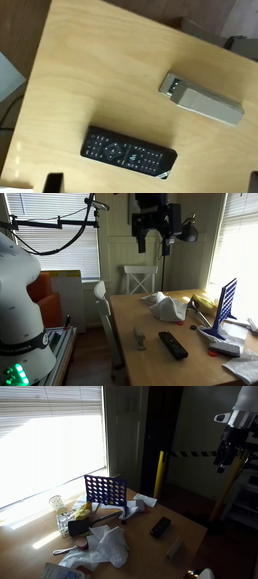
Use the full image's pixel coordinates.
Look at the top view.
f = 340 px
the grey stapler near (206, 100) actual length: 5.4 inches
width of the remote near (129, 152) in scene: 2.2 inches
real length of the remote near (129, 152): 6.2 inches
lens-to-remote near (129, 152) distance: 22.4 inches
the grey stapler near (206, 100) measured width: 1.5 inches
